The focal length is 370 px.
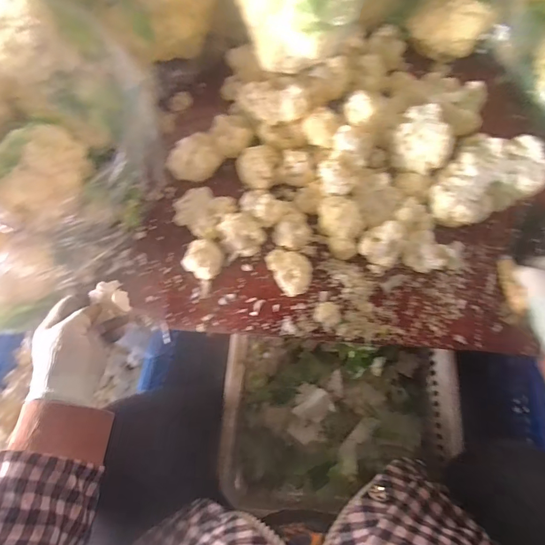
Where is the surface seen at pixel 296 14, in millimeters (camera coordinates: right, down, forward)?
(29, -300, 437)

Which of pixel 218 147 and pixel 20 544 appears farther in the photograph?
pixel 218 147

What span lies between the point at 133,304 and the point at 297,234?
0.889 feet

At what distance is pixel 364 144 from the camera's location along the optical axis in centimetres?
54.1

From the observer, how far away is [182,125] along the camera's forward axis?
0.688 metres

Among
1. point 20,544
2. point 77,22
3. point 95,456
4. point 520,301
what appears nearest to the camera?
point 20,544

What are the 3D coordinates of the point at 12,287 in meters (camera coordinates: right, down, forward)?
(-0.328, 0.019, 0.479)

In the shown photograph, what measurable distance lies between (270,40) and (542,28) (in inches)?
16.66

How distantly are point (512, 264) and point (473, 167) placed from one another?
152mm

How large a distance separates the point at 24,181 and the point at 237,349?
1.250 feet

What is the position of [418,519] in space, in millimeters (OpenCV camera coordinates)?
(121, 205, 298)

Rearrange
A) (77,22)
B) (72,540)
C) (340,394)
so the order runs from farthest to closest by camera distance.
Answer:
(340,394) → (77,22) → (72,540)

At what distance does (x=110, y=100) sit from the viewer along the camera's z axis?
21.98 inches

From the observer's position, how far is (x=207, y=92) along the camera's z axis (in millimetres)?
719

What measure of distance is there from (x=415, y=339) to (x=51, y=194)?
56.2cm

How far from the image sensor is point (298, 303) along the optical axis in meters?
0.554

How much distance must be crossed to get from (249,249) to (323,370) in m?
0.256

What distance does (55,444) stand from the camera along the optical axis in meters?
0.341

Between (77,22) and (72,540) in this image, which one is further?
(77,22)

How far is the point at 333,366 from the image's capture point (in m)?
0.639

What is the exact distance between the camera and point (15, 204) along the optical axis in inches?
20.46

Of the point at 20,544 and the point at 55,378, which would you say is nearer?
the point at 20,544

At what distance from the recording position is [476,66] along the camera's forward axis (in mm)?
718
